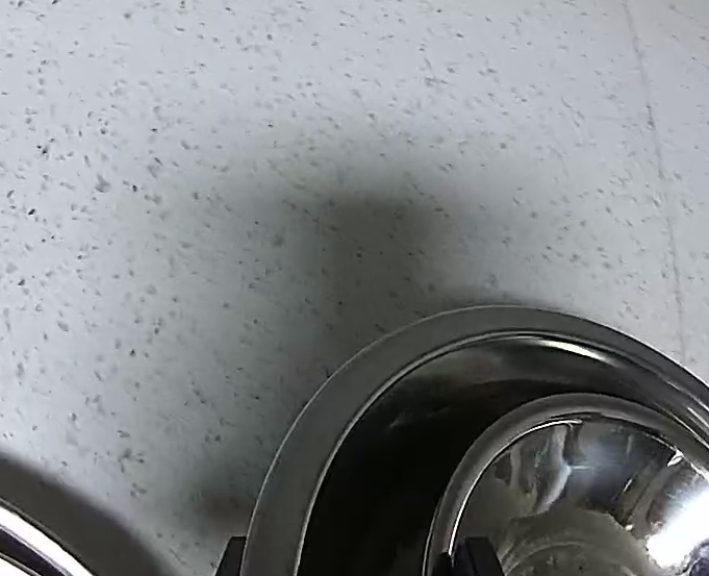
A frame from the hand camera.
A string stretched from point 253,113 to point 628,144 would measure 13.2 centimeters.
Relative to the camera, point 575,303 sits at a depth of 18.3 centimeters.
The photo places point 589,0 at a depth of 23.1 centimeters.
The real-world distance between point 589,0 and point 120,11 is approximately 17.8 centimeters.
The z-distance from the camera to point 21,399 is 13.1 centimeters.
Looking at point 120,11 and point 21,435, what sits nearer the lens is point 21,435.
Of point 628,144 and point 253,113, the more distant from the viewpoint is point 628,144.
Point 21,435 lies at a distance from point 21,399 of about 0.8 centimeters.
